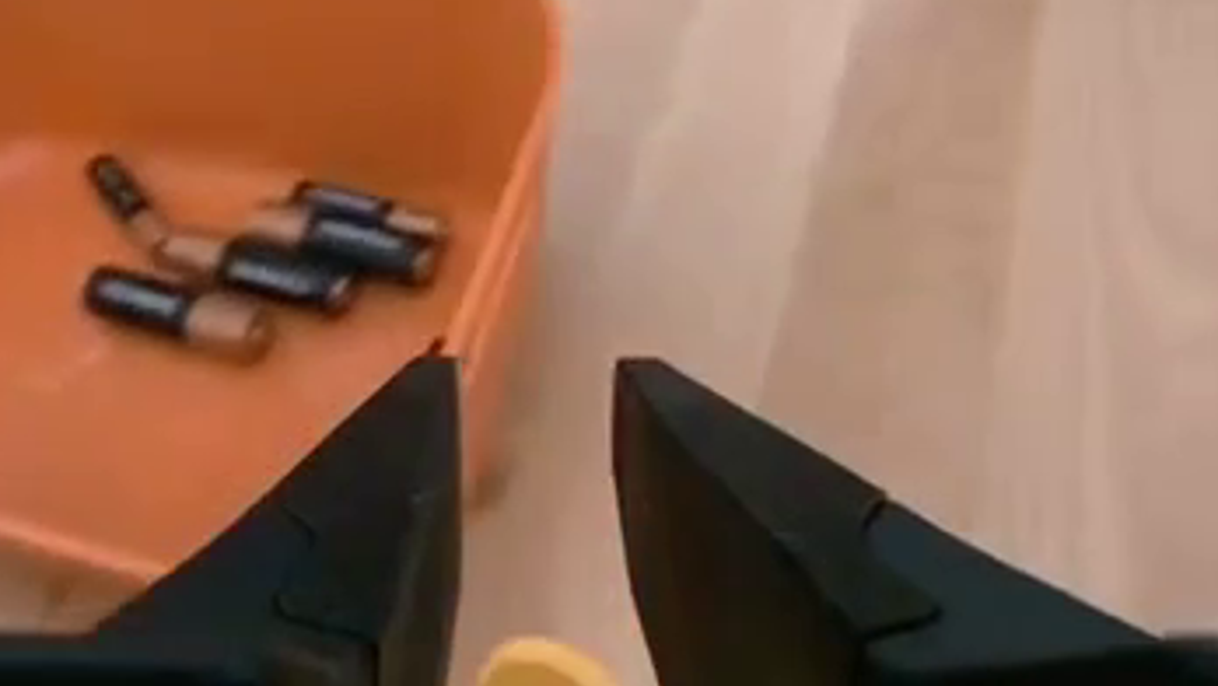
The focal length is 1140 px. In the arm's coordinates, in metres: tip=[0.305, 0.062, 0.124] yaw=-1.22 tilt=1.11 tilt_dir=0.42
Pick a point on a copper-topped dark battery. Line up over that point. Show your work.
Copper-topped dark battery: pixel (243, 264)
Where the gripper would land: (576, 637)
Error right in the picture ≈ -0.075 m
Error up in the picture ≈ 0.122 m
Picture right, in the arm's axes = (cos(yaw), sin(yaw)) = (cos(-1.22), sin(-1.22)) = (0.344, -0.939)
Picture up, in the arm's axes = (-sin(yaw), cos(yaw)) = (0.939, 0.344)
Move = error right × picture right + error up × picture up = -0.075 × (0.344, -0.939) + 0.122 × (0.939, 0.344) = (0.089, 0.112) m
Goal = tip + move = (0.305, 0.062) + (0.089, 0.112) = (0.394, 0.174) m
Length of the move = √(0.089² + 0.112²) = 0.143 m
Lined up to begin with (within 0.02 m)? 0.143 ≥ 0.02, so no
